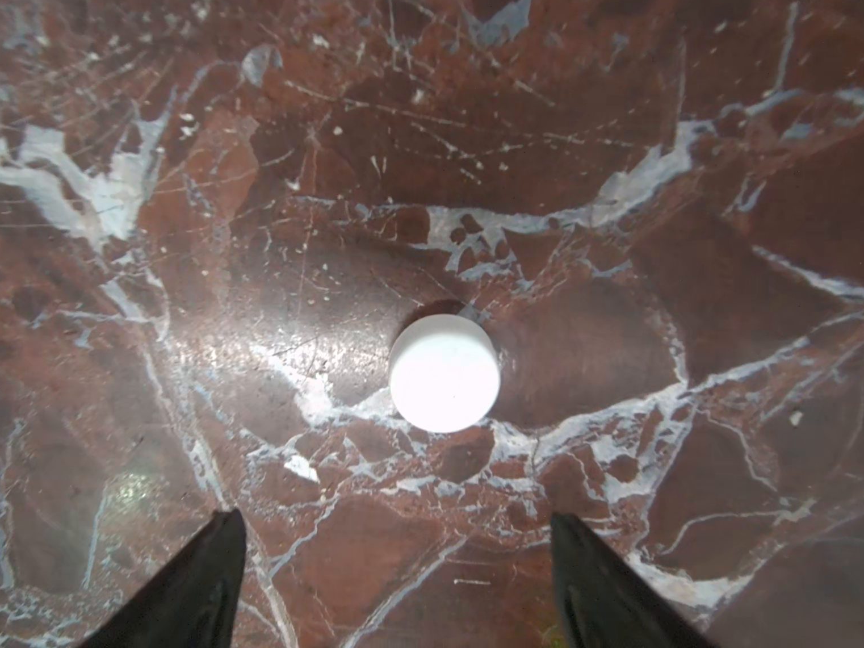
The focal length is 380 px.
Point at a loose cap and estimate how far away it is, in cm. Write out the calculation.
Pixel: (444, 374)
Edge pixels: (444, 313), (444, 433)
Span in the image = 433 - 313 = 120 px
Real span ≈ 4.2 cm
Distance from the camera = focal length · real span / span in the image = 380 · 4.2 / 120 = 13.3 cm
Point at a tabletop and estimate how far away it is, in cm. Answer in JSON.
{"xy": [96, 380], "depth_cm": 15.0}
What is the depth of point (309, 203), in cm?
12.5
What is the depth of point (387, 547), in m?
0.180
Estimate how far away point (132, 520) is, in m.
0.176
